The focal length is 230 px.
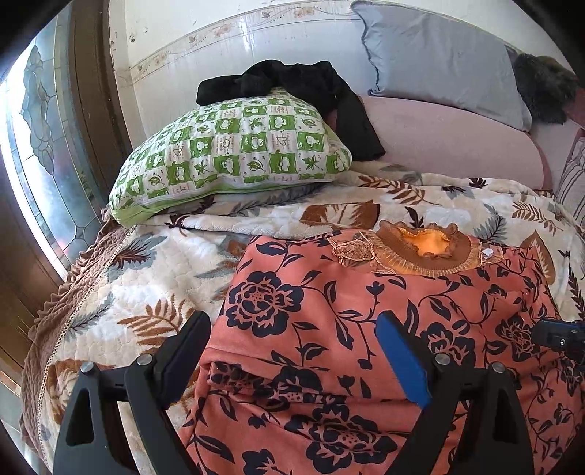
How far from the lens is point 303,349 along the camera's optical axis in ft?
0.544

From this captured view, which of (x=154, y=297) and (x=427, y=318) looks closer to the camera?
(x=427, y=318)

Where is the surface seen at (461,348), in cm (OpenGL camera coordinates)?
(14.5, -8.3, -13.8)

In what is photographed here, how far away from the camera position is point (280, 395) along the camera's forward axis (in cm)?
14.3

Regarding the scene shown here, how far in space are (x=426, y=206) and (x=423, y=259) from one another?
0.146 meters

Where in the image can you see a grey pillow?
[439,62]

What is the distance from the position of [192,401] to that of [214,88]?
0.547m

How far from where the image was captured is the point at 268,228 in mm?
321

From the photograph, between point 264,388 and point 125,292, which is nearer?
point 264,388

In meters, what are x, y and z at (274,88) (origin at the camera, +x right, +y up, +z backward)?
(-0.041, 0.397, -0.440)

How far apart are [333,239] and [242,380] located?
8.04 inches

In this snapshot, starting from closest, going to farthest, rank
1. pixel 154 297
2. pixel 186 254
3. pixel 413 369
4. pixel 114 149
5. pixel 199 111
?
1. pixel 413 369
2. pixel 154 297
3. pixel 186 254
4. pixel 199 111
5. pixel 114 149

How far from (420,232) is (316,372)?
0.245 m

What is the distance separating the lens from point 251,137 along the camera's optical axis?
13.43 inches

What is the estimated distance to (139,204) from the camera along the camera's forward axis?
0.362m

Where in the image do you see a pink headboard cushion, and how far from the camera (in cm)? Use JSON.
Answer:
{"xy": [457, 139], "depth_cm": 38.9}

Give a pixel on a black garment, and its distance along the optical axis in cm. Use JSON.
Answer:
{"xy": [300, 88], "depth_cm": 42.3}

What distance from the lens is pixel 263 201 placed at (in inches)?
16.30

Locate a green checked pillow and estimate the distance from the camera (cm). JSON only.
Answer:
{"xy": [234, 154], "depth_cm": 34.3}

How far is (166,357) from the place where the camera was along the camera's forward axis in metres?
0.067

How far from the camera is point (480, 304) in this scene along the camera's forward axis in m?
0.163
